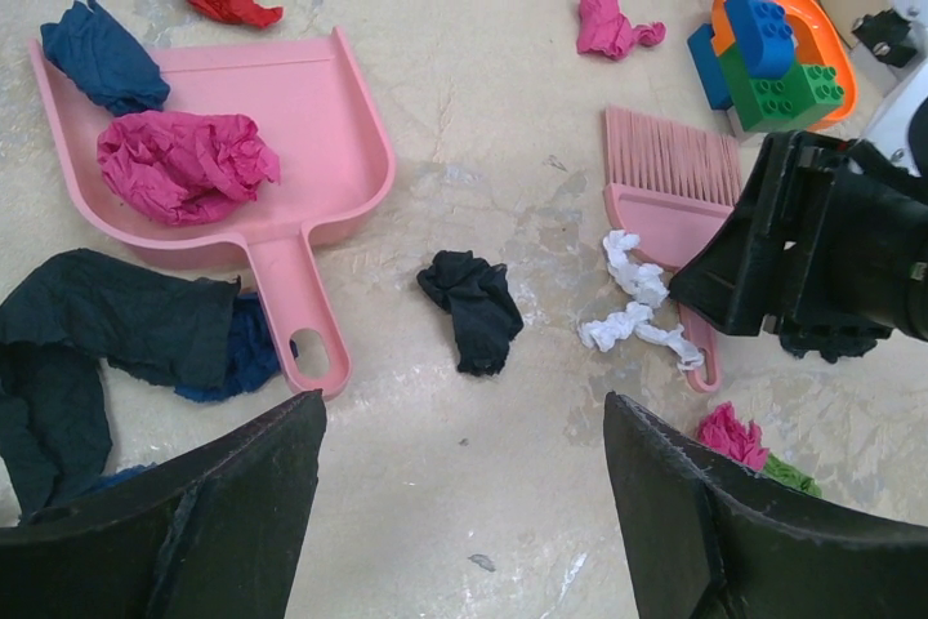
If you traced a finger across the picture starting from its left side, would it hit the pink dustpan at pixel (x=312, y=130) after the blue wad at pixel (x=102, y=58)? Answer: yes
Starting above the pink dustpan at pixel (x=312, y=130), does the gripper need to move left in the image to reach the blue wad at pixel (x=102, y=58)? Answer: yes
